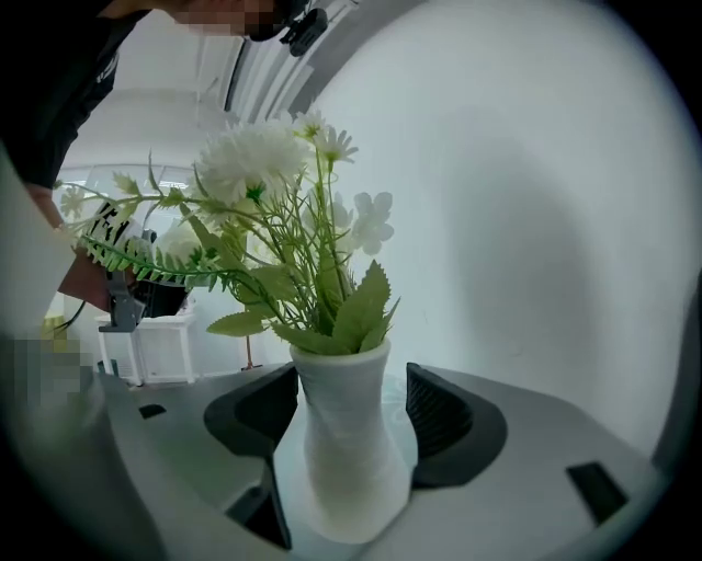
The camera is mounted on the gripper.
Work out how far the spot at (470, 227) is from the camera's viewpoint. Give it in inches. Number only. 10.1
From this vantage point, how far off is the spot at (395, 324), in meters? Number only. 0.369
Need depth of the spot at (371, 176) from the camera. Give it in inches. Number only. 18.0
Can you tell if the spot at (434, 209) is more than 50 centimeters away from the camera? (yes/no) no
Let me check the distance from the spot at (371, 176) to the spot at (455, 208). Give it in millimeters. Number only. 291
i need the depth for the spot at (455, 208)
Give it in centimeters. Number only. 27.5
